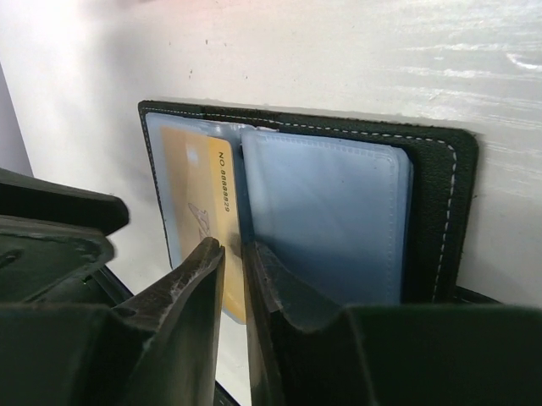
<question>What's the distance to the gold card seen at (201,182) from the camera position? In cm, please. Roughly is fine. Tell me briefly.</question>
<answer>It's roughly 16cm from the lens.</answer>
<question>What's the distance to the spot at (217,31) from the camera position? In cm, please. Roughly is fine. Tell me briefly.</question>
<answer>It's roughly 14cm from the lens.</answer>
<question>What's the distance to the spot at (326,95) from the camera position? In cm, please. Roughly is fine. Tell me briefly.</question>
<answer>It's roughly 11cm from the lens.</answer>
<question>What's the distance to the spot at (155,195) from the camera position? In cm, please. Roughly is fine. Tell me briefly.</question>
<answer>It's roughly 22cm from the lens.</answer>
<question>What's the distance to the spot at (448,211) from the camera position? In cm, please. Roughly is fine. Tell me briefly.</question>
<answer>It's roughly 9cm from the lens.</answer>
